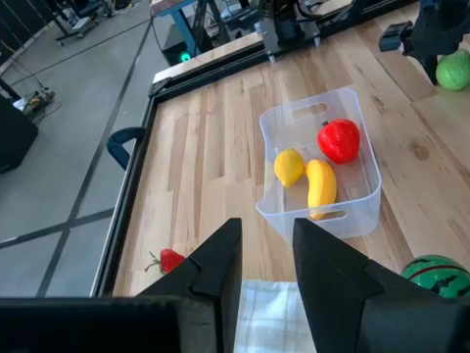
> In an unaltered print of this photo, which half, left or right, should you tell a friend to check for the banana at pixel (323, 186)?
Right.
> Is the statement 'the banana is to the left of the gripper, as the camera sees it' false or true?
False.
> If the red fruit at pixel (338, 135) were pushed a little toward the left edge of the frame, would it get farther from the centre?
No.
